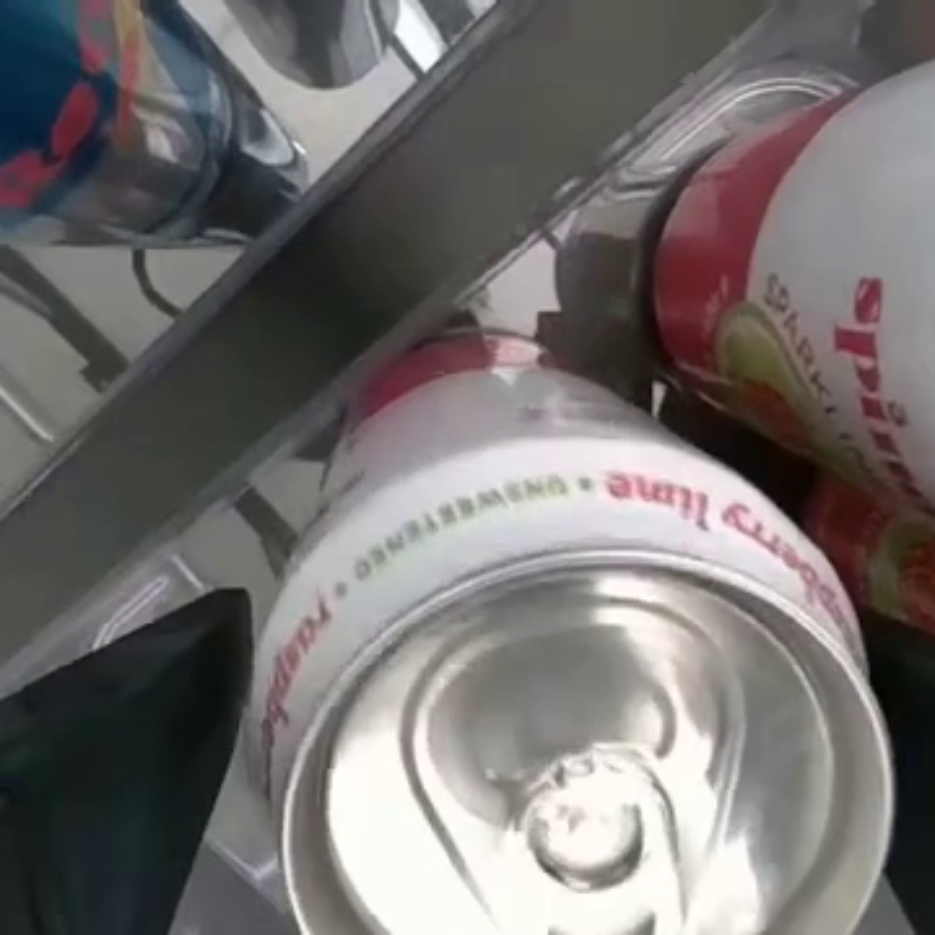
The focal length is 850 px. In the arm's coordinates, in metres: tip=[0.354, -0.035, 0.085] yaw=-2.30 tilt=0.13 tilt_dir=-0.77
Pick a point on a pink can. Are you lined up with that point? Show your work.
Pink can: at (572, 702)
Where the gripper would land: (527, 616)
Error right in the image ~ 0.001 m
Error up in the image ~ 0.003 m
Image right, in the arm's axes = (cos(yaw), sin(yaw)) = (cos(-2.30), sin(-2.30)) = (-0.666, -0.746)
Image up, in the arm's axes = (-sin(yaw), cos(yaw)) = (0.746, -0.666)
Move = error right * image right + error up * image up = 0.001 * (-0.666, -0.746) + 0.003 * (0.746, -0.666) = (0.002, -0.003) m
Target = tip + move = (0.354, -0.035) + (0.002, -0.003) = (0.356, -0.038) m
Length of the move = sqrt(0.002**2 + (-0.003)**2) = 0.004 m
Lined up (within 0.02 m)? 0.004 < 0.02, so yes
